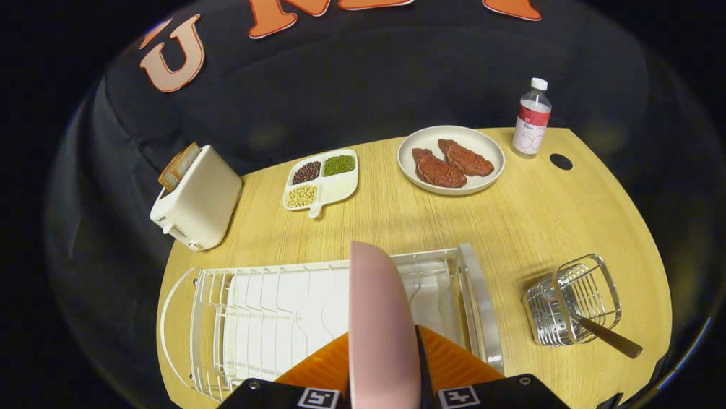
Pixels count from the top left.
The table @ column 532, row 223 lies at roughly 28.9 cm from the camera.
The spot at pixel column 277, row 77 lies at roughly 44.0 cm from the camera.
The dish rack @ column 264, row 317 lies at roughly 28.2 cm from the camera.
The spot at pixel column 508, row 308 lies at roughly 22.5 cm from the camera.
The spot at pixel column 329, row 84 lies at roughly 46.4 cm from the camera.
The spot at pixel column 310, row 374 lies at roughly 7.5 cm from the camera.
